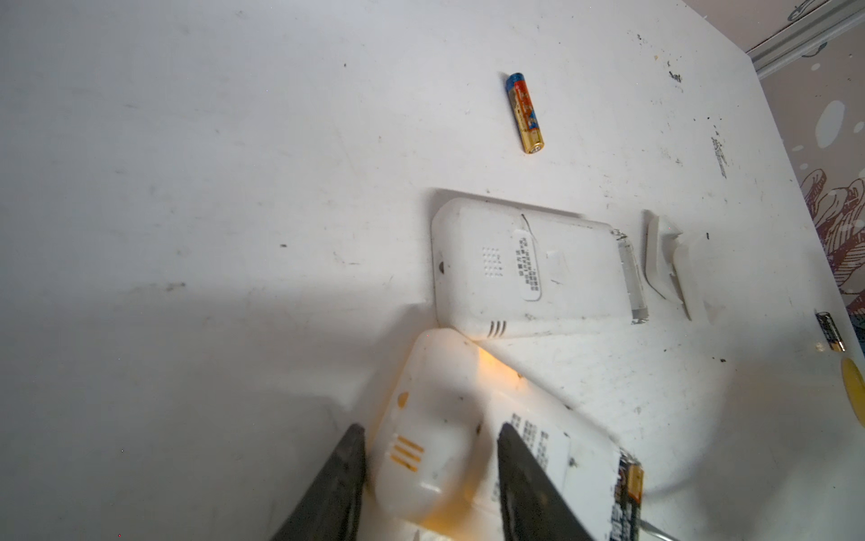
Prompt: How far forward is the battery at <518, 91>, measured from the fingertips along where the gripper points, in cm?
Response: 12.8 centimeters

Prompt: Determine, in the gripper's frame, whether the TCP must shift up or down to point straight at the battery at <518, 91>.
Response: up

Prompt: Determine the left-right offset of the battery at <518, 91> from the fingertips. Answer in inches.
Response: 2.0 inches right

